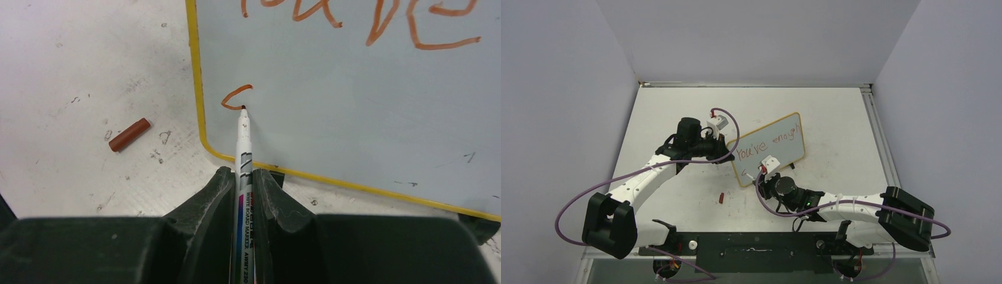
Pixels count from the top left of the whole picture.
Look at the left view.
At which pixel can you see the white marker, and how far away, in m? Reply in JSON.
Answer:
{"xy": [244, 154], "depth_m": 0.150}

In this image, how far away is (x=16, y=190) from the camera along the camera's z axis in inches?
9.74

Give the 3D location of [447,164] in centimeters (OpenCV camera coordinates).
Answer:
(13.4, 1.5, 17.1)

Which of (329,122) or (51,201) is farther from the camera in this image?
(51,201)

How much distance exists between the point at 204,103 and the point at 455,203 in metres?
0.20

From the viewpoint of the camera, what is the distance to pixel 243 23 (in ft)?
0.47

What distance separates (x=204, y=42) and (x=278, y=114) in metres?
0.07

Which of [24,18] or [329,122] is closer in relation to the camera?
[329,122]

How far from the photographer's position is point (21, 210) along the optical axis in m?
0.24

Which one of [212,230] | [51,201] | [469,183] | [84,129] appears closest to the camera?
[212,230]

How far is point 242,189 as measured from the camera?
13.4 centimetres

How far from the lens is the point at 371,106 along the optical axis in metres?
0.16

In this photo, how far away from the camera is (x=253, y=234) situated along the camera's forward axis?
4.63 inches

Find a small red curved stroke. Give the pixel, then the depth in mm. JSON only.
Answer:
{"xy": [229, 95], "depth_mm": 180}

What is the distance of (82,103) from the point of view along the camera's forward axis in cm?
27.6

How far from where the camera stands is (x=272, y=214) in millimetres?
78

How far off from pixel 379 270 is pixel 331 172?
0.609 ft

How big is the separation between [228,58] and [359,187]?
144 millimetres

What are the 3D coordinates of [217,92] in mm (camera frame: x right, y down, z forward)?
(-22, -35, 180)
